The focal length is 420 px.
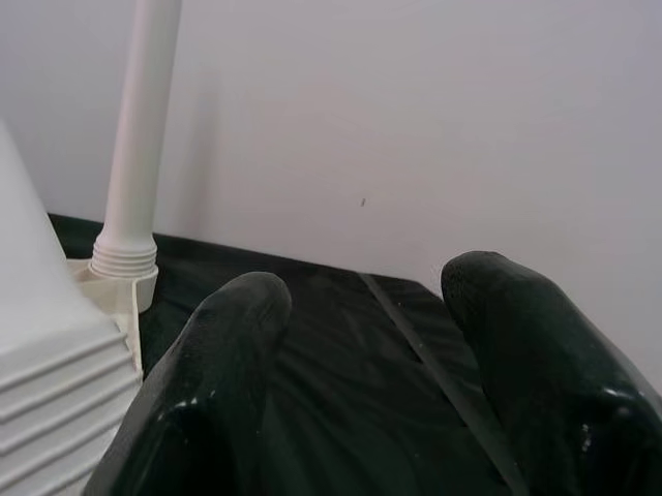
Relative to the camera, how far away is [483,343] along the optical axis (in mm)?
82

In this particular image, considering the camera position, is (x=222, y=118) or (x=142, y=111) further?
(x=222, y=118)

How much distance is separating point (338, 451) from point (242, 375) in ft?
0.849

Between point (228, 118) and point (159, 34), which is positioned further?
point (228, 118)

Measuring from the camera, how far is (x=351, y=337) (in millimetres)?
437

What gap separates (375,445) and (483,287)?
26.0cm

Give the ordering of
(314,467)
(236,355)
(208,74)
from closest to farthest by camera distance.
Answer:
(236,355) → (314,467) → (208,74)

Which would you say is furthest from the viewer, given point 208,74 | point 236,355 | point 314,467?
point 208,74

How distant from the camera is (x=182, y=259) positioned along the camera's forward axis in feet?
1.576

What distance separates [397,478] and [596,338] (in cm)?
26.0

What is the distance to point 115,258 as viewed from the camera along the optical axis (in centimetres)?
37.1

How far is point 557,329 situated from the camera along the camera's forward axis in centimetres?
6.5

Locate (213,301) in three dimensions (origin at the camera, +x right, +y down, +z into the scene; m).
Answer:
(-0.022, 0.011, 0.079)

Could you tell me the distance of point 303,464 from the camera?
0.896 ft

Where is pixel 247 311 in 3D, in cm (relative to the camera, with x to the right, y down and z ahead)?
(-1.5, 1.2, 7.5)

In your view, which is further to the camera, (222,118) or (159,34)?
(222,118)

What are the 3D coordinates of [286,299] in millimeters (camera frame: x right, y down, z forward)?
(-10, 13, 94)

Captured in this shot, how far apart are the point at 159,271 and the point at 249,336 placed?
423 mm

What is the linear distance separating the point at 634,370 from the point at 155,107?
0.376m

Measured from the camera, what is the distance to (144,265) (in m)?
0.387

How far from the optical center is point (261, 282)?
8.9 cm

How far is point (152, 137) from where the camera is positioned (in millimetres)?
362
